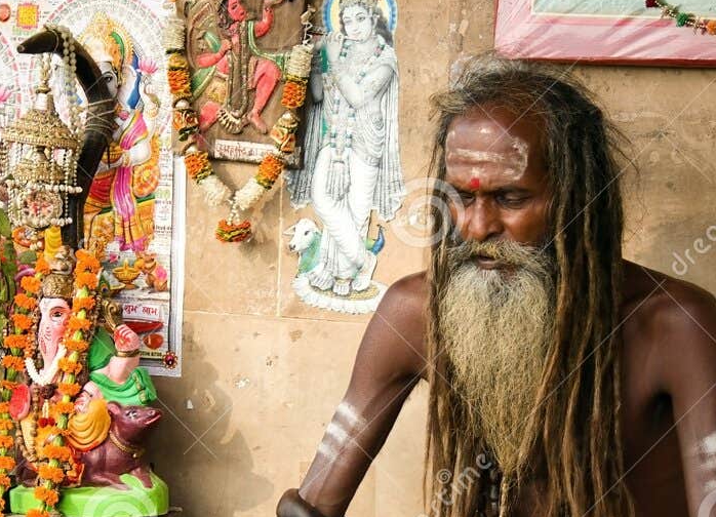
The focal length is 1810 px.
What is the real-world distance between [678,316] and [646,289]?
0.14 metres

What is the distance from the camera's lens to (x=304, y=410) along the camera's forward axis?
628 cm

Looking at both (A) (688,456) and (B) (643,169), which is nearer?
(A) (688,456)

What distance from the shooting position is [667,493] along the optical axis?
5148mm

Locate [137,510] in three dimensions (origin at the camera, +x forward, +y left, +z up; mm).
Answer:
(5862, 721, -824)

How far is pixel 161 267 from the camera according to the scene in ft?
21.2

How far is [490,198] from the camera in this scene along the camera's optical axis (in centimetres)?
515

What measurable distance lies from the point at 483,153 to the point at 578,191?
0.96 ft

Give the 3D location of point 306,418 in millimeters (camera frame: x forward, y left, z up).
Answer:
(6279, 180, -556)

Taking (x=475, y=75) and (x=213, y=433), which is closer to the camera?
(x=475, y=75)

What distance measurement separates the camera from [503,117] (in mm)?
5188

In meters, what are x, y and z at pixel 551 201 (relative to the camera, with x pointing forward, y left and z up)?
(5.15, -0.54, 0.16)

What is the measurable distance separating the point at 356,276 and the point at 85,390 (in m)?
1.02

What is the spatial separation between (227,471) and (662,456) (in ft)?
5.97

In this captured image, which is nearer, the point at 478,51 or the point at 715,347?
the point at 715,347

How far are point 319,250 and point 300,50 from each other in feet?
2.25

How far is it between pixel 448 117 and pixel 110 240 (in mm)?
1709

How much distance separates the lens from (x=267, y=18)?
20.5 feet

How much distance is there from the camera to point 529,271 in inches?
201

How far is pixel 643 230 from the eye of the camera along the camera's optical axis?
19.5ft

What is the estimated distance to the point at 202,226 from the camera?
6.42 metres
